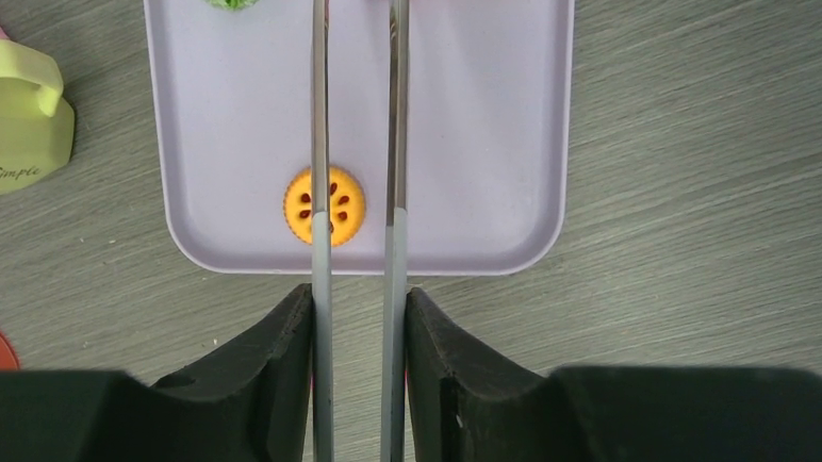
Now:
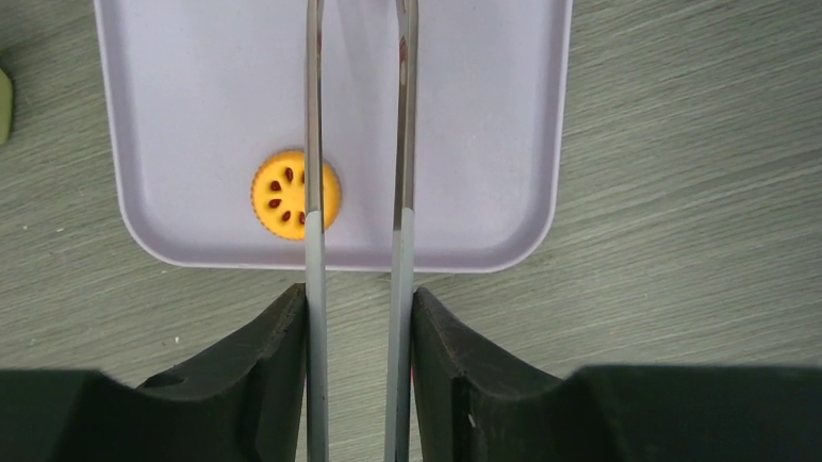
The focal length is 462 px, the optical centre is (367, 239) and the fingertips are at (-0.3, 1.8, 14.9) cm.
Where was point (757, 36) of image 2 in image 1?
[751, 50]
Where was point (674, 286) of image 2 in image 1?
[683, 287]
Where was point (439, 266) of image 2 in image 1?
[457, 270]
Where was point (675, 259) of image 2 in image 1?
[683, 260]
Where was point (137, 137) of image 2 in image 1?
[182, 156]
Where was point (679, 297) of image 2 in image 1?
[689, 297]
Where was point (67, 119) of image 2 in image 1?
[121, 142]
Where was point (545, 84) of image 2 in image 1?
[552, 99]
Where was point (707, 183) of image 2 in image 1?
[711, 188]
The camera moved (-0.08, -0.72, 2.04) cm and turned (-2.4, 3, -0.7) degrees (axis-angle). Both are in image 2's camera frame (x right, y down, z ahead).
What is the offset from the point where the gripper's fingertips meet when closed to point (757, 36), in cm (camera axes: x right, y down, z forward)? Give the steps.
In image 1: (751, 50)
Lens distortion: small
With the camera's turn undone = (751, 50) rotated by (2.4, -3, 0.7) degrees = (720, 40)
Disparity in x = 720 - 757 = -37 px
Pixels from centre = 720 - 367 = 353 px
Depth = (focal length × move right - pixels from centre × move ahead) / disparity = (462 × (-0.08) - 353 × 2.04) / (-37) = (-36.96 - 720.12) / (-37) = -757.08 / (-37) = 20.5 cm
Right of the camera ≈ 17.6 cm
Down from the camera ≈ -9.1 cm
Offset = (right, down, depth) - fingertips = (17.6, -9.1, 20.5) - (-0.3, 1.8, 14.9) = (17.9, -10.9, 5.6) cm
Between the fingers? no
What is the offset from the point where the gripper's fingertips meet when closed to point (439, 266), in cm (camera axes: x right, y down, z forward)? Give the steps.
In image 1: (457, 270)
Lens distortion: small
With the camera's turn undone = (457, 270) rotated by (2.4, -3, 0.7) degrees = (432, 251)
Disparity in y = 251 - 266 = -15 px
Pixels from centre = 251 - 239 = 12 px
Depth = (focal length × move down - pixels from centre × move ahead) / disparity = (462 × (-0.72) - 12 × 2.04) / (-15) = (-332.64 - 24.48) / (-15) = -357.12 / (-15) = 23.8 cm
Right of the camera = (x - centre x) × depth / focal length = (439 - 367) × 23.8 / 462 = 3.7 cm
Down from the camera = (y - centre y) × depth / focal length = (266 - 239) × 23.8 / 462 = 1.4 cm
Offset = (right, down, depth) - fingertips = (3.7, 1.4, 23.8) - (-0.3, 1.8, 14.9) = (4.0, -0.4, 8.9) cm
Between the fingers? no
